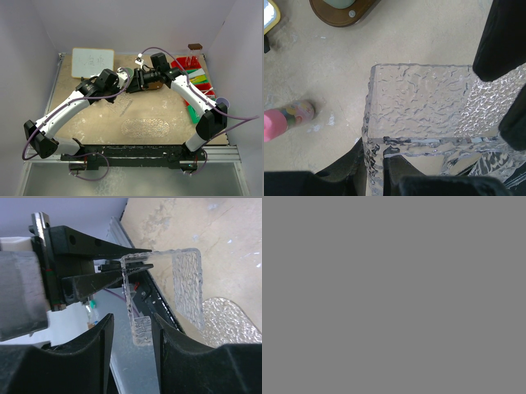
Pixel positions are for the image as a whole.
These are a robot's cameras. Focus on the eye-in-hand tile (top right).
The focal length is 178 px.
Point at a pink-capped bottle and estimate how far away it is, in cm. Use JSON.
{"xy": [277, 122], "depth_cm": 24.6}
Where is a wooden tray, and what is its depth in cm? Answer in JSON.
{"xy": [329, 16], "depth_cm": 29.6}
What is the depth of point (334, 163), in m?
0.090
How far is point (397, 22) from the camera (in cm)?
31.4
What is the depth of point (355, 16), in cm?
29.4
